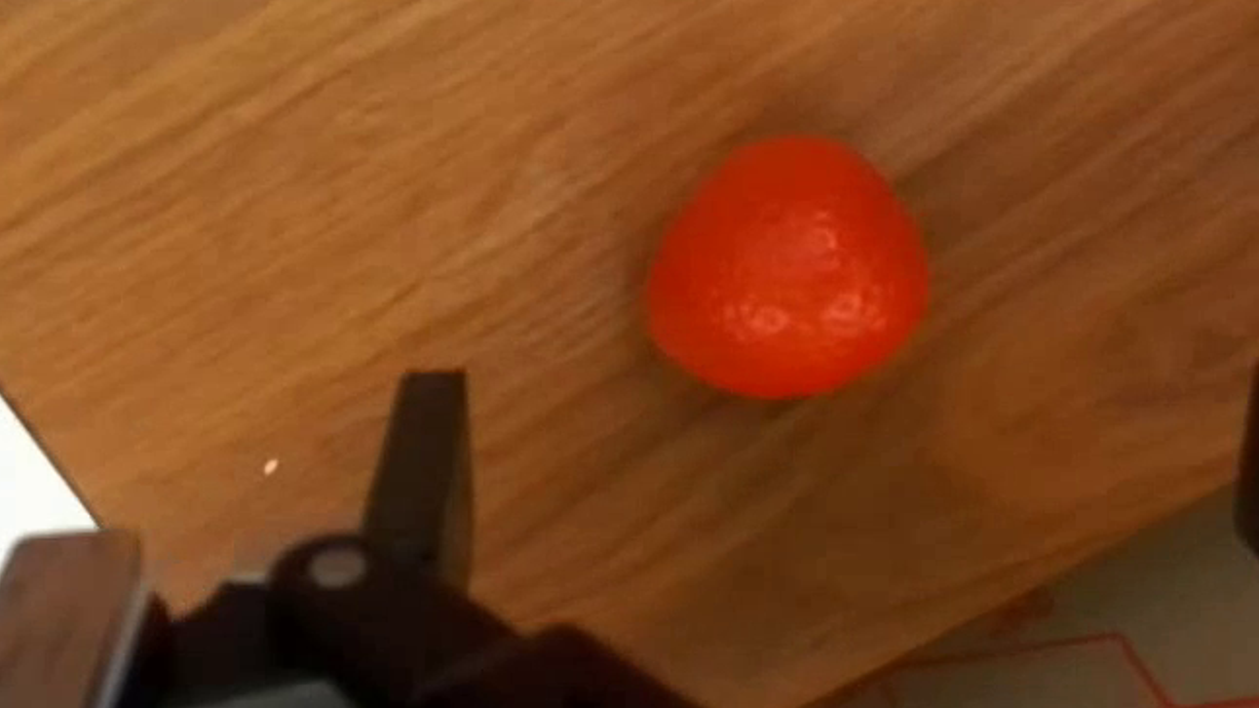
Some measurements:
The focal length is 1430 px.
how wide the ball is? About 4.2 cm
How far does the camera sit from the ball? About 22.5 cm
